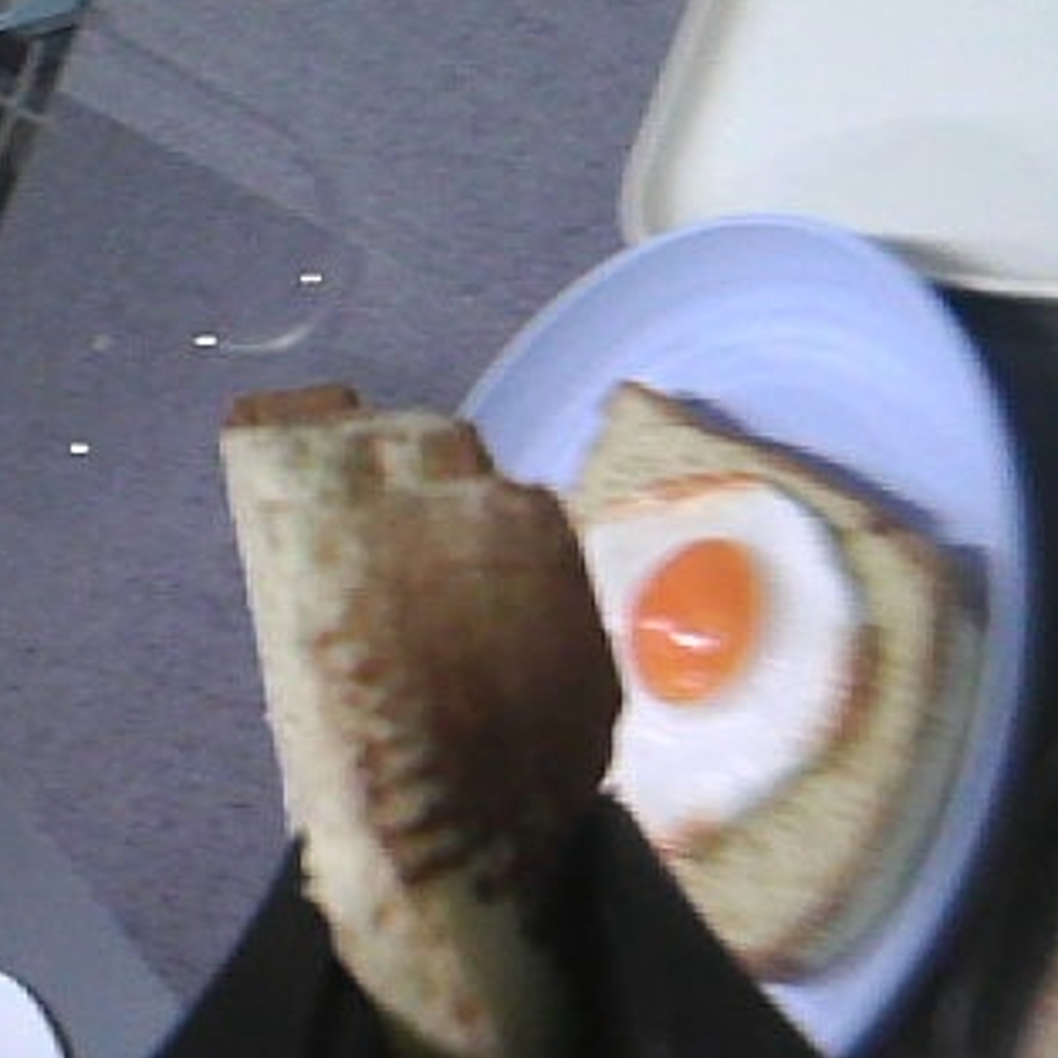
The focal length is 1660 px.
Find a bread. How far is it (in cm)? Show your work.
Location: (437, 674)
Edge pixels: (284, 783), (610, 724)
Size in the image = √((610 − 284)² + (783 − 724)²) = 331 px
Physical size ≈ 2.0 cm
Depth = focal length × physical size / size in the image = 1660 × 2.0 / 331 = 10.0 cm
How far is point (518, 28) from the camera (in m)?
0.60
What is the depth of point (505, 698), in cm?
9.5
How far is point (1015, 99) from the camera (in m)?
0.39
